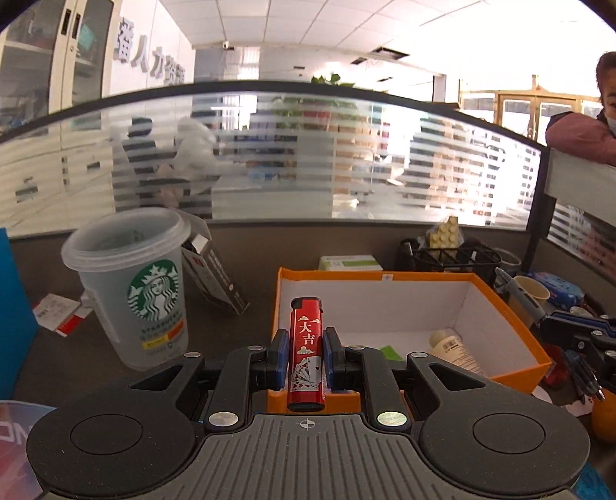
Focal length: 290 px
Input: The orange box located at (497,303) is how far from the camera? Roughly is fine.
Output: Roughly 32 centimetres
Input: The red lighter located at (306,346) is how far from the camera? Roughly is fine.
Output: Roughly 13 centimetres
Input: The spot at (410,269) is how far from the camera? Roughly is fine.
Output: Roughly 45 centimetres
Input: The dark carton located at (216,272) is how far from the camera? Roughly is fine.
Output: Roughly 36 centimetres
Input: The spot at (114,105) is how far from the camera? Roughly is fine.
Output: Roughly 32 centimetres
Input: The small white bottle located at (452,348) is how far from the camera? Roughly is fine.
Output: Roughly 30 centimetres
